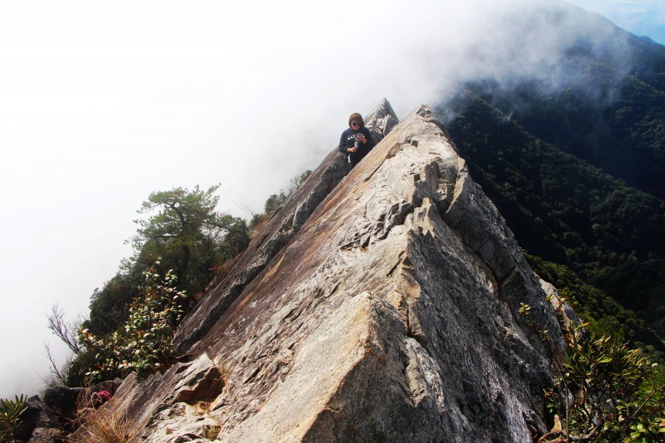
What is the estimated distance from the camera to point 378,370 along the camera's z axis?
3.36 meters

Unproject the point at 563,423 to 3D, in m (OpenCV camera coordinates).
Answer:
(2.96, 2.59, 4.77)

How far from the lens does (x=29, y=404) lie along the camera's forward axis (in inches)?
462

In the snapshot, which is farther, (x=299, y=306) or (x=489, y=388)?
(x=299, y=306)

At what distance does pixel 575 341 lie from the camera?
5258 millimetres

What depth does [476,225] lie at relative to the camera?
6832mm

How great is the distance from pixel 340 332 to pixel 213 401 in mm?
2678

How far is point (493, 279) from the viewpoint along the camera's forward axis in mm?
6551

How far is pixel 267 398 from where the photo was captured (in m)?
4.30

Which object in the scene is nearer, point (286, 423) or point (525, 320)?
point (286, 423)

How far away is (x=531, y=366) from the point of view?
5.46 metres

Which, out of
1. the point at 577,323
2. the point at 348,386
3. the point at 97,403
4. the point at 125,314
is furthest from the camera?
the point at 125,314

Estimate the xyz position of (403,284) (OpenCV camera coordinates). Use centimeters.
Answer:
(86, 77, 453)

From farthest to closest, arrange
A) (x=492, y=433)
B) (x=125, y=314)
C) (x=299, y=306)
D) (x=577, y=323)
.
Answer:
(x=125, y=314)
(x=577, y=323)
(x=299, y=306)
(x=492, y=433)

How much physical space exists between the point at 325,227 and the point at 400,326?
399 cm

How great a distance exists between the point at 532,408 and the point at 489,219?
3.32 metres

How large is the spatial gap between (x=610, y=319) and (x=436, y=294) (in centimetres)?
4046

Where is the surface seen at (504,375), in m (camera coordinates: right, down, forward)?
(2.31, 2.07, 5.02)

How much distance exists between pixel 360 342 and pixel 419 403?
0.77 m

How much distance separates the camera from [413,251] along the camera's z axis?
4992mm

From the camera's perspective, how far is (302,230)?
926 cm

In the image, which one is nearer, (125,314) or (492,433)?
(492,433)

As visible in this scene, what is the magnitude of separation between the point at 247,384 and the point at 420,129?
7896mm
